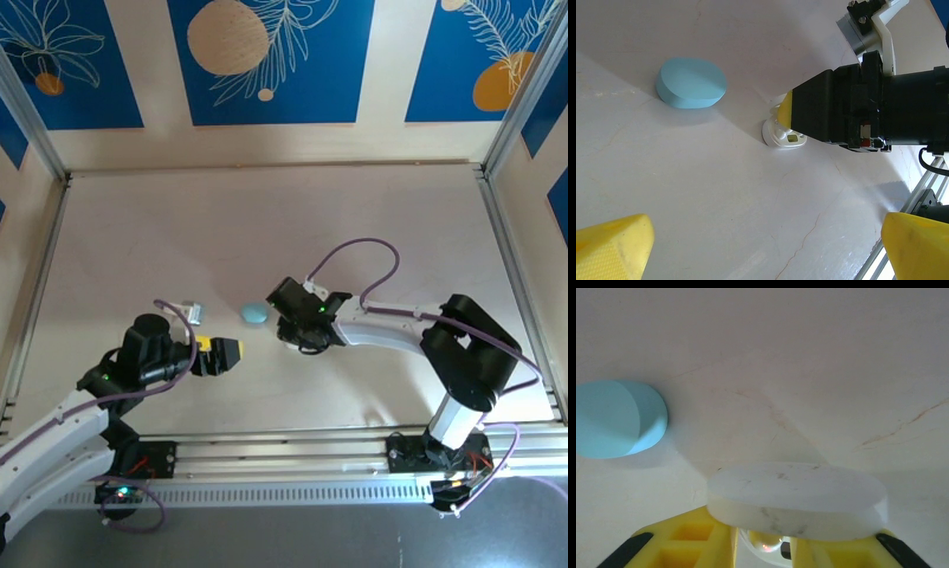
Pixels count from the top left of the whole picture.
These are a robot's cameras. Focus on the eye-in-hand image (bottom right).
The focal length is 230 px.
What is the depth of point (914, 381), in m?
0.090
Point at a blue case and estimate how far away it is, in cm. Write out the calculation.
Position in the image: (617, 424)
Opposite edges: (621, 380), (621, 457)
Apparent size = 457 - 380 = 77 px
Actual size ~ 3.8 cm
Depth = focal length * actual size / apparent size = 230 * 3.8 / 77 = 11.4 cm
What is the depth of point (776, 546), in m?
0.086
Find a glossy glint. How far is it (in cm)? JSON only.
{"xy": [763, 541], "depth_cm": 8.4}
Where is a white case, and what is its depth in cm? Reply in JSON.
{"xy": [794, 501], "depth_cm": 6.1}
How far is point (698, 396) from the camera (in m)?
0.123
